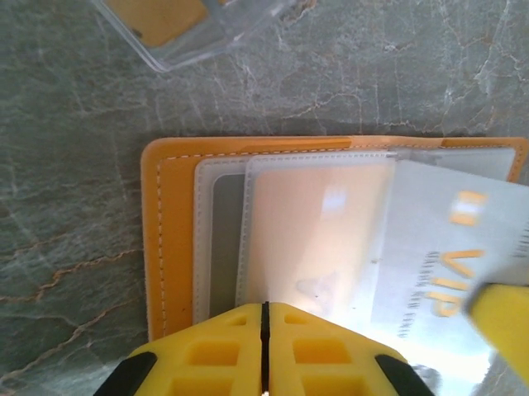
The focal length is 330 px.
fingertip aim correction toward the orange folding card holder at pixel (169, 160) (centimeters): 2 left and 5 up
fingertip aim correction toward the pale VIP card at pixel (458, 224) (centimeters): 6 right and 2 up
